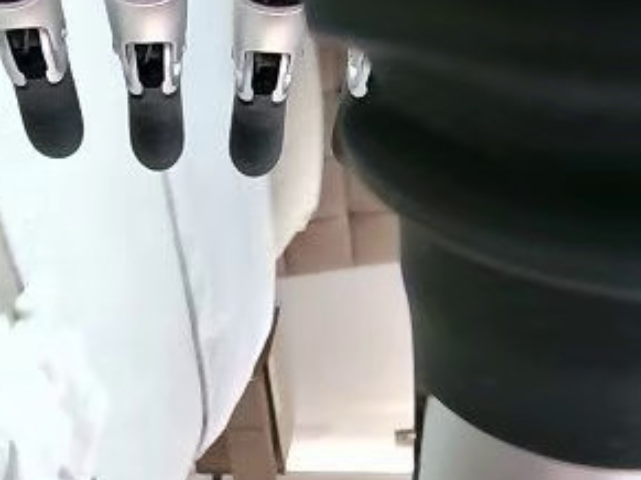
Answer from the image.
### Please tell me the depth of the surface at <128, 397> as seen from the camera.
72.1 cm

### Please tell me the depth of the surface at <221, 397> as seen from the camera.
111.5 cm

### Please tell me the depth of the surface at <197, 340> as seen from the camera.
98.9 cm

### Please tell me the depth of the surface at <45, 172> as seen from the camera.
57.0 cm

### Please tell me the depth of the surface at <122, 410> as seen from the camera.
69.6 cm

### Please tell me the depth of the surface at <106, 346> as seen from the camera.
66.8 cm

